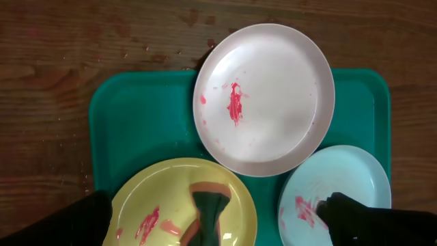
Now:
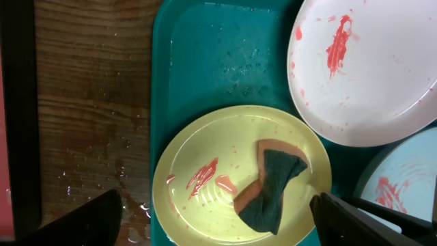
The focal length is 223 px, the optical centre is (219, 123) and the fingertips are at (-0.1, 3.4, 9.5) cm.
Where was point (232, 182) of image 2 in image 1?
[175, 225]
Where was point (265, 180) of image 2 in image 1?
[200, 218]
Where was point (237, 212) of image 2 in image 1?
out of view
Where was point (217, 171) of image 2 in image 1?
[160, 217]
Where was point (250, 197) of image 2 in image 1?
[190, 235]
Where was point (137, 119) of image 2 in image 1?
[84, 185]
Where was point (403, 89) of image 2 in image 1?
[293, 126]
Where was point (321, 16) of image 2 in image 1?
[217, 85]
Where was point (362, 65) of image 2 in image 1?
[258, 114]
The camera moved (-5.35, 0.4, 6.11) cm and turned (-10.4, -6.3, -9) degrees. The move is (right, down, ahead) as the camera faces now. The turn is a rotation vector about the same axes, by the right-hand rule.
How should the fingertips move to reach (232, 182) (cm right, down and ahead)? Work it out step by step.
Same point in image 1: (175, 225)
Lens distortion: small
With the camera's turn undone = (175, 225) rotated by (10.4, 6.3, 9) degrees = (191, 173)
Disparity in x = 191 - 232 = -41 px
Pixels from centre = 191 - 219 = -28 px
Depth = (focal length * move right - pixels from centre * move ahead) / disparity = (223 * (-5.35) - (-28) * 6.11) / (-41) = (-1193.05 - (-171.08)) / (-41) = -1021.97 / (-41) = 24.9 cm
Right of the camera = (x - centre x) * depth / focal length = (232 - 219) * 24.9 / 223 = 1.5 cm
Down from the camera = (y - centre y) * depth / focal length = (182 - 123) * 24.9 / 223 = 6.6 cm
From the fingertips = (right, down, depth) - fingertips = (1.5, 6.6, 24.9) - (-0.1, 3.4, 9.5) = (1.6, 3.2, 15.4) cm
Between the fingers? no
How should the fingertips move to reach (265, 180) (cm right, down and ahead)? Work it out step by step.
Same point in image 1: (200, 218)
Lens distortion: small
With the camera's turn undone = (200, 218) rotated by (10.4, 6.3, 9) degrees = (214, 171)
Disparity in x = 214 - 265 = -51 px
Pixels from centre = 214 - 219 = -5 px
Depth = (focal length * move right - pixels from centre * move ahead) / disparity = (223 * (-5.35) - (-5) * 6.11) / (-51) = (-1193.05 - (-30.55)) / (-51) = -1162.5 / (-51) = 22.8 cm
Right of the camera = (x - centre x) * depth / focal length = (265 - 219) * 22.8 / 223 = 4.7 cm
Down from the camera = (y - centre y) * depth / focal length = (180 - 123) * 22.8 / 223 = 5.8 cm
From the fingertips = (right, down, depth) - fingertips = (4.7, 5.8, 22.8) - (-0.1, 3.4, 9.5) = (4.8, 2.4, 13.3) cm
Between the fingers? no
